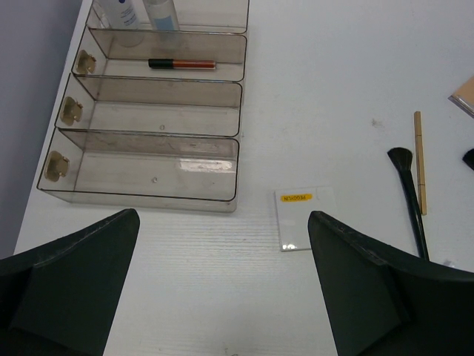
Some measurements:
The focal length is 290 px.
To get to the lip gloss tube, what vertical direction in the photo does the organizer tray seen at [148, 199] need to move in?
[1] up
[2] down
1

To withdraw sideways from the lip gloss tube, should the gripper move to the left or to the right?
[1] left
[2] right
2

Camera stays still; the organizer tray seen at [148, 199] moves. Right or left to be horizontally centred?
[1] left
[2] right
2

